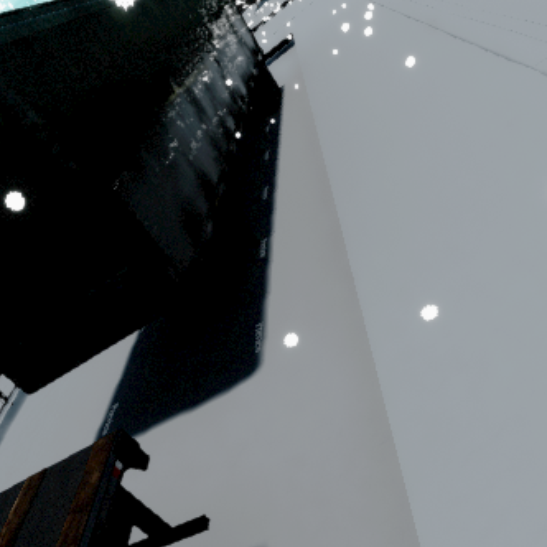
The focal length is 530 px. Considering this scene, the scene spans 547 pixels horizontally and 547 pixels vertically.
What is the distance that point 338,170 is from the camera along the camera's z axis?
26.1 feet

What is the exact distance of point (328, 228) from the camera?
7.80 metres

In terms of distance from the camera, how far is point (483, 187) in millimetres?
5206

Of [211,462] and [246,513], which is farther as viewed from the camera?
[211,462]

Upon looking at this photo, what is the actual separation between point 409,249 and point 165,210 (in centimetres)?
258

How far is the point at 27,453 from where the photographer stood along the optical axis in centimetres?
785

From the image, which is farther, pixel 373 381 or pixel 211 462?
pixel 211 462

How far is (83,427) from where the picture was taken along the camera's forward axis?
7389 millimetres

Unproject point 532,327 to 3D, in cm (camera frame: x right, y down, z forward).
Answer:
(162, 37, 346)

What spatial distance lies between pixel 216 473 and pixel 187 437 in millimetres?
917

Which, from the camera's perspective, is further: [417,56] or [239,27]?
[239,27]

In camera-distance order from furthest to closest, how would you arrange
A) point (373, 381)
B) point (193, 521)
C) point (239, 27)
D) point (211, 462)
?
point (239, 27), point (211, 462), point (373, 381), point (193, 521)

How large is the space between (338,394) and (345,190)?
3.28 m

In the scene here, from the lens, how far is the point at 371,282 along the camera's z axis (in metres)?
4.98

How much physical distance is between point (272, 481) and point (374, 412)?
104 cm

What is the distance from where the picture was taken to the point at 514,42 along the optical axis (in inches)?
300

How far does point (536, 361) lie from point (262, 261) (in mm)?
5426

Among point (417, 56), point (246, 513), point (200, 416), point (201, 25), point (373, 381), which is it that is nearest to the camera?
point (246, 513)

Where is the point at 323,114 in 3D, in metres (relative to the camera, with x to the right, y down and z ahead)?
(0.89, -2.88, 10.90)

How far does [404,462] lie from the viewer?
3101 millimetres

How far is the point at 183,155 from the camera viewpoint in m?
7.24

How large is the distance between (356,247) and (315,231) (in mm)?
2298

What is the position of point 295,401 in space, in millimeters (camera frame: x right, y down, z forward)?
(208, 1257, 4995)
